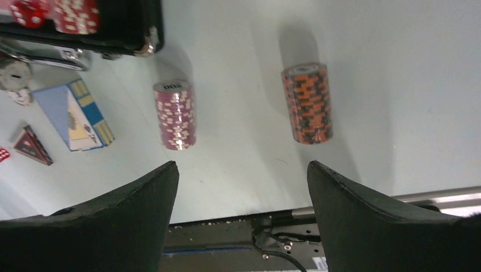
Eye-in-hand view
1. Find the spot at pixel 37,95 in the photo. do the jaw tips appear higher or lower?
lower
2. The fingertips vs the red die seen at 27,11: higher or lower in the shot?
lower
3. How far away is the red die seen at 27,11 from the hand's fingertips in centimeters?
25.7
